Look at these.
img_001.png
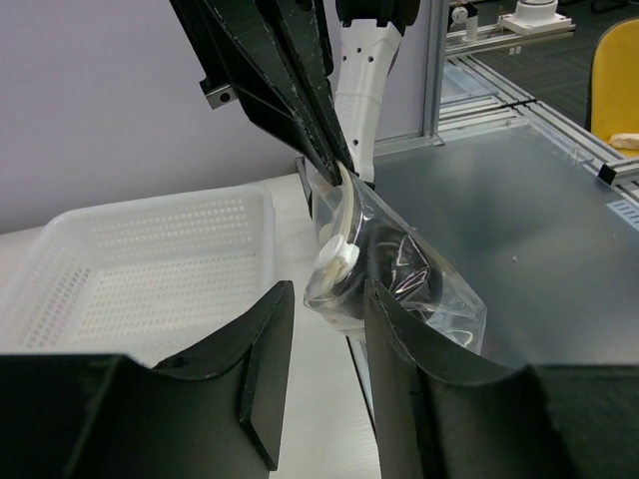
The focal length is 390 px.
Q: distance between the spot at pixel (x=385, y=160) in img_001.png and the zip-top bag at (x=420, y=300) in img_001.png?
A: ~0.664 metres
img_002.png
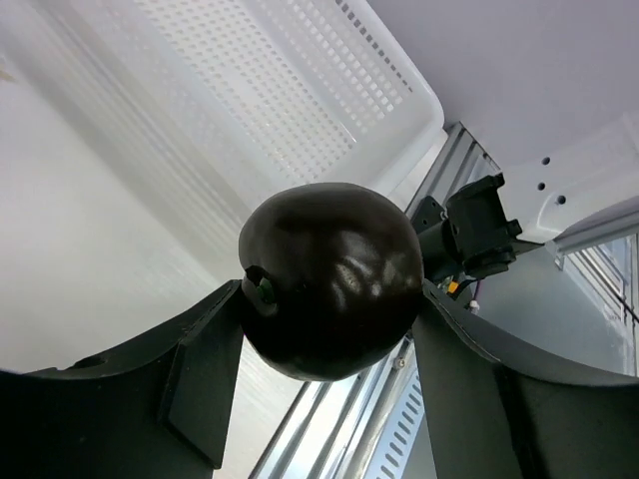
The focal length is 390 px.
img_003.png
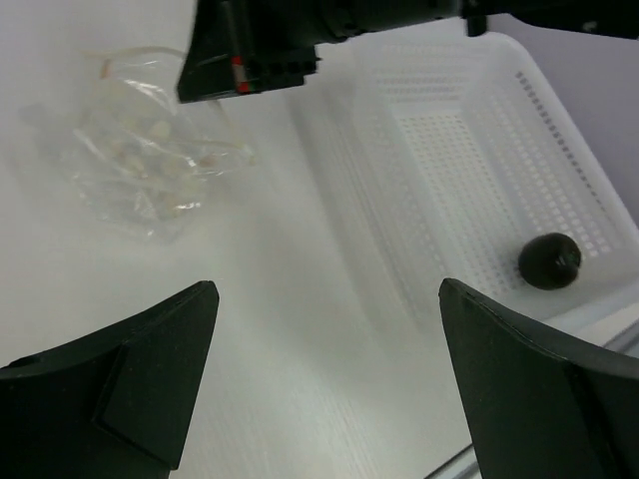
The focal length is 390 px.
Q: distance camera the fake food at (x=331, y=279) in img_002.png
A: ~0.106 metres
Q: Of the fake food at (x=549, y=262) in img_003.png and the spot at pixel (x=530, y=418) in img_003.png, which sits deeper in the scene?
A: the fake food at (x=549, y=262) in img_003.png
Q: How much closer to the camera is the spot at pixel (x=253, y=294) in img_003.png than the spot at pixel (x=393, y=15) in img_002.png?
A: 0.244 metres
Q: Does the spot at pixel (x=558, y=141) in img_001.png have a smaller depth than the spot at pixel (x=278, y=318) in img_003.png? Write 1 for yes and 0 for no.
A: 0
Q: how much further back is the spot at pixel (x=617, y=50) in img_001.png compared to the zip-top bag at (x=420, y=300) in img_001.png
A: ~1.074 metres
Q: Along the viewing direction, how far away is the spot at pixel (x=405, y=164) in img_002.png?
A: ~0.362 metres
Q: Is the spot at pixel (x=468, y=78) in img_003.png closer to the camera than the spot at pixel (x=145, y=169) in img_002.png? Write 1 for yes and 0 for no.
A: 0
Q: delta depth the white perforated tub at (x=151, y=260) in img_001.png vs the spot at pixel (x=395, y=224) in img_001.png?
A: ~0.467 metres
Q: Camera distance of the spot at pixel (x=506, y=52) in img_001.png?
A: ~1.209 metres
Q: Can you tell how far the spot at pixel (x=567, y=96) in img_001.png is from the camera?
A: ~2.669 metres
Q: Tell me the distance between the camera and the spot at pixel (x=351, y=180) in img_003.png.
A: ~0.449 metres
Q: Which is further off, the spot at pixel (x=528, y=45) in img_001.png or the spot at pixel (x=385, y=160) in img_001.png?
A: the spot at pixel (x=528, y=45) in img_001.png
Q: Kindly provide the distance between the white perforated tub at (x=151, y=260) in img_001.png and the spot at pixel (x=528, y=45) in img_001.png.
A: ~1.253 metres
